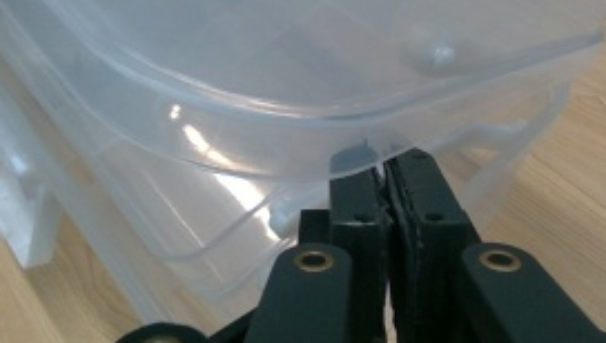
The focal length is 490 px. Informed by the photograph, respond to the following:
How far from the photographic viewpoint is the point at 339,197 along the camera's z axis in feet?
0.299

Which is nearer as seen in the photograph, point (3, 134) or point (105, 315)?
point (3, 134)

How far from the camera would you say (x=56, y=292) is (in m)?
0.270

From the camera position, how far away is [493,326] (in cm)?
6.0

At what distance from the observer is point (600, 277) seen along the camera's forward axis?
0.785 ft

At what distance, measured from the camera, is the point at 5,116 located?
0.220 m

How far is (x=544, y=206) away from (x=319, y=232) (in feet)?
0.719

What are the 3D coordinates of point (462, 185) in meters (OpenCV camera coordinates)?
(0.092, 0.008, 0.273)

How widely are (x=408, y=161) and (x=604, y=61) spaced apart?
0.289m

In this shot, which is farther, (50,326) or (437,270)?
(50,326)

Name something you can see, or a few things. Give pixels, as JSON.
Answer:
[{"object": "box", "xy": [141, 219]}]

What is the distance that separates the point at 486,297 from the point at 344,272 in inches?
0.78

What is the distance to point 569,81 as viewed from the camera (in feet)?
0.985

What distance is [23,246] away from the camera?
0.227 meters

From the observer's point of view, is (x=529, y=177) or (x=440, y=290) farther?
(x=529, y=177)

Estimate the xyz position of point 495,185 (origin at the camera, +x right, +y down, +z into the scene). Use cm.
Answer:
(11.1, 0.8, 27.3)

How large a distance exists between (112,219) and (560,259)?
0.249m

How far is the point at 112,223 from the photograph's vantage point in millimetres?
287
